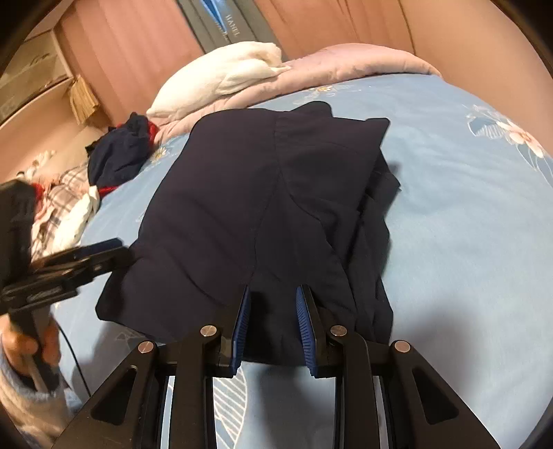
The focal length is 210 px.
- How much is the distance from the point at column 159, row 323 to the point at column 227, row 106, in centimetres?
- 60.3 centimetres
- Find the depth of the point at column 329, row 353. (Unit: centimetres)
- 6.9 centimetres
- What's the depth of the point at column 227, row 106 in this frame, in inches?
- 21.1 inches
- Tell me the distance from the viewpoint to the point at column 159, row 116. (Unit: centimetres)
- 60.5 centimetres
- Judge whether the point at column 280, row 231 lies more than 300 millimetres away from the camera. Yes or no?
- no
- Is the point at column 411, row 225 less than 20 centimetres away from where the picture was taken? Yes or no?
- yes
